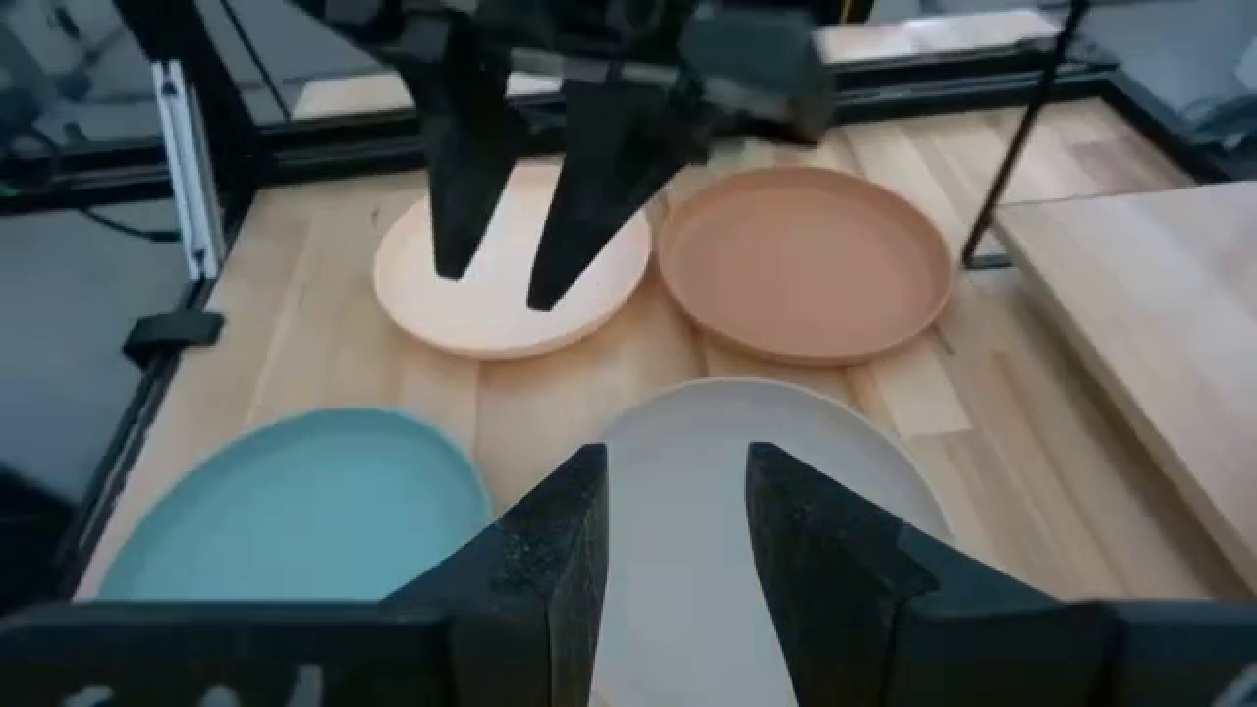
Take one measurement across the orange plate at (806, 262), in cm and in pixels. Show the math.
Actual size ≈ 18.4 cm
Opposite edges: (660, 266), (951, 266)
Apparent size = 951 - 660 = 291 px
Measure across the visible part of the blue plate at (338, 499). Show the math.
Actual size ≈ 16.6 cm
Opposite edges: (158, 504), (490, 504)
Apparent size = 490 - 158 = 332 px
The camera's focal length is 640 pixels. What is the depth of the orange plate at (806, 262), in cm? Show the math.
Distance from the camera = focal length · actual size / apparent size = 640 · 18.4 / 291 = 40.5 cm
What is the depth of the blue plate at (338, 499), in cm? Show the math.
Distance from the camera = focal length · actual size / apparent size = 640 · 16.6 / 332 = 32.0 cm
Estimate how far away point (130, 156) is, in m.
0.515
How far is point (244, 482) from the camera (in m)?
0.332
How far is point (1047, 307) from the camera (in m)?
0.341
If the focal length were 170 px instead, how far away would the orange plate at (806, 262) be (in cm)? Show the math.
Distance from the camera = focal length · actual size / apparent size = 170 · 18.4 / 291 = 10.7 cm
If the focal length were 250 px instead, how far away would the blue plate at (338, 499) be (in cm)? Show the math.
Distance from the camera = focal length · actual size / apparent size = 250 · 16.6 / 332 = 12.5 cm
